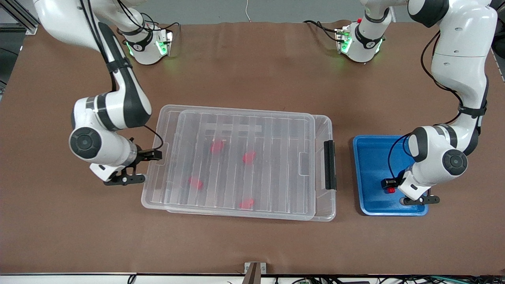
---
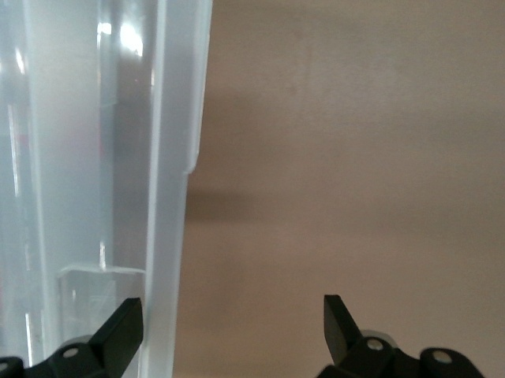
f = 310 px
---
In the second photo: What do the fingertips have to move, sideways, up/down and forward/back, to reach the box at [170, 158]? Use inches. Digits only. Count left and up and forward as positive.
[1.2, 3.0, -0.1]

